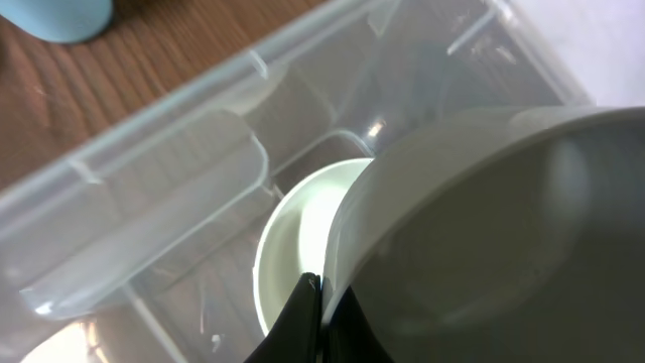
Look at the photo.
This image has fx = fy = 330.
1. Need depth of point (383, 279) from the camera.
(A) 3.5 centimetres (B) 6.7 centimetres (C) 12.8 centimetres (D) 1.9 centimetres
C
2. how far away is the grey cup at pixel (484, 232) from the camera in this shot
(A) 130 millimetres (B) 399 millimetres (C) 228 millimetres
A
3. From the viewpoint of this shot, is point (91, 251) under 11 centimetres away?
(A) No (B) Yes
A
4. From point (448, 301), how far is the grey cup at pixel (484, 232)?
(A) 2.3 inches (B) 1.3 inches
B
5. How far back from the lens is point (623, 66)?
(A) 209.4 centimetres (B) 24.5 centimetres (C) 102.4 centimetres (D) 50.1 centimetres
B
